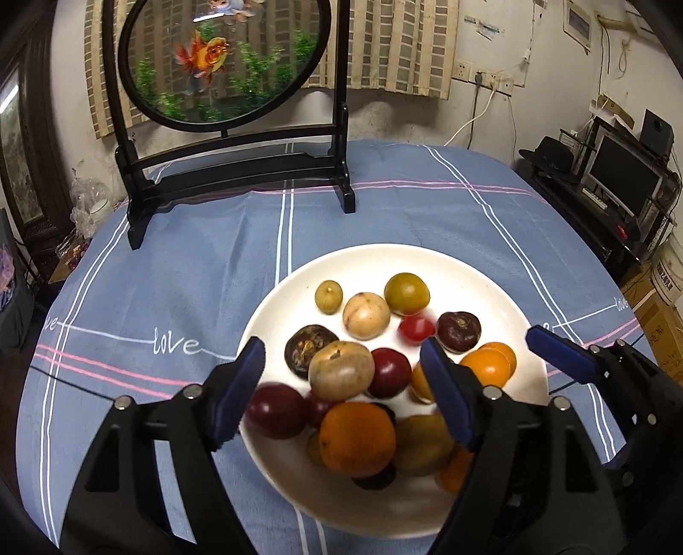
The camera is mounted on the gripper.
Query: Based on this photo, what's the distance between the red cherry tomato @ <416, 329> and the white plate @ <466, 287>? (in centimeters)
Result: 8.4
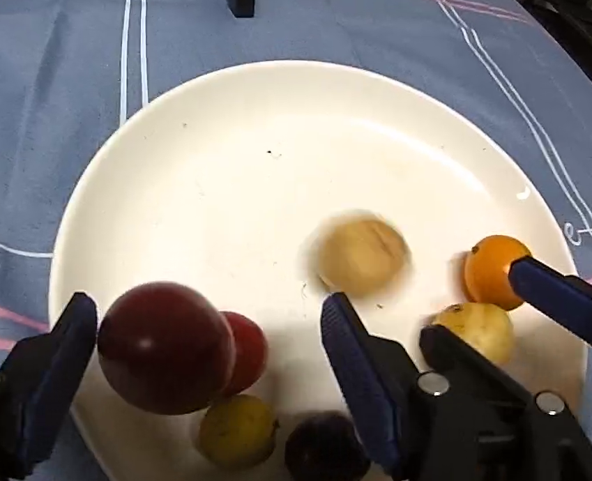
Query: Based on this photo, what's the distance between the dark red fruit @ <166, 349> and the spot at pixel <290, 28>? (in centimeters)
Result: 28.6
